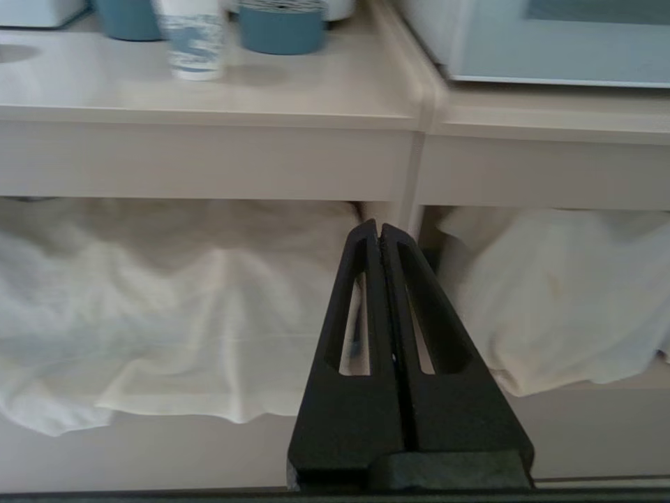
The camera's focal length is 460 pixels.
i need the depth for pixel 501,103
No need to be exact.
0.50m
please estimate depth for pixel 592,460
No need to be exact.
0.98m
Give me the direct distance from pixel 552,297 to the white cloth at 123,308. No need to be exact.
0.70m
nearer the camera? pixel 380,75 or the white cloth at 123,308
Pixel 380,75
